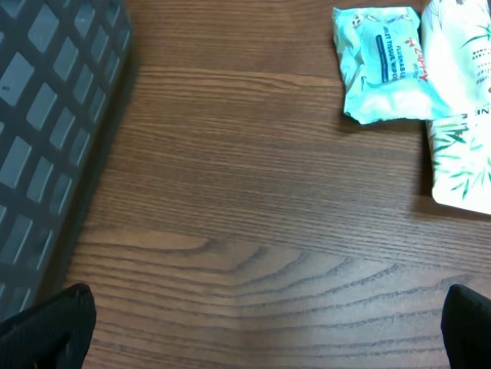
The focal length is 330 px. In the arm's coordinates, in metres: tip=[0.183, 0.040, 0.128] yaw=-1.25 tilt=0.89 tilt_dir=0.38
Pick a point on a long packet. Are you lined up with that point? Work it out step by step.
Long packet: at (477, 186)
Going straight down, the gripper lands at: (278, 323)
Offset right in the image ~ 0.138 m
Offset up in the image ~ 0.086 m
Image right, in the arm's axes = (cos(yaw), sin(yaw)) = (cos(-1.25), sin(-1.25)) = (0.315, -0.949)
Image up, in the arm's axes = (-sin(yaw), cos(yaw)) = (0.949, 0.315)
Move = offset right * image right + offset up * image up = 0.138 * (0.315, -0.949) + 0.086 * (0.949, 0.315) = (0.125, -0.104) m
Target = tip + move = (0.183, 0.040) + (0.125, -0.104) = (0.308, -0.064) m
Length of the move = sqrt(0.125**2 + (-0.104)**2) = 0.163 m
Lined up (within 0.02 m)? 0.163 >= 0.02, so no
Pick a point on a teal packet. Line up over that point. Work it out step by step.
Teal packet: at (390, 90)
Going straight down, the gripper lands at: (278, 323)
Offset right in the image ~ 0.089 m
Offset up in the image ~ 0.162 m
Image right, in the arm's axes = (cos(yaw), sin(yaw)) = (cos(-1.25), sin(-1.25)) = (0.315, -0.949)
Image up, in the arm's axes = (-sin(yaw), cos(yaw)) = (0.949, 0.315)
Move = offset right * image right + offset up * image up = 0.089 * (0.315, -0.949) + 0.162 * (0.949, 0.315) = (0.182, -0.033) m
Target = tip + move = (0.183, 0.040) + (0.182, -0.033) = (0.365, 0.007) m
Length of the move = sqrt(0.182**2 + (-0.033)**2) = 0.185 m
Already lined up (within 0.02 m)? 0.185 >= 0.02, so no
